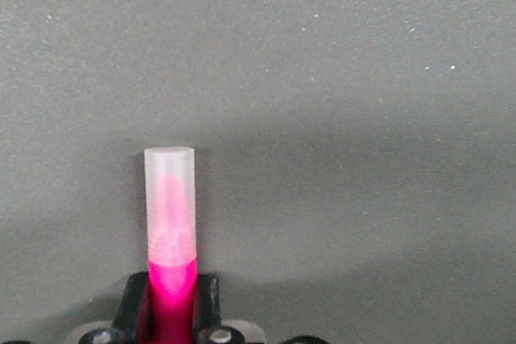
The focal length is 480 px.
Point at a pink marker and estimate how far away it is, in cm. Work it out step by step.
Location: (169, 165)
Endpoints: (150, 291), (193, 290)
Apparent size = √((193 − 150)² + (291 − 290)²) = 43 px
True size ≈ 1.3 cm
Distance = focal length × true size / apparent size = 480 × 1.3 / 43 = 14.5 cm
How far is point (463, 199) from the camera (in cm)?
16.4
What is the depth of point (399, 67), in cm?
15.8
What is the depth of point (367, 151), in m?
0.16
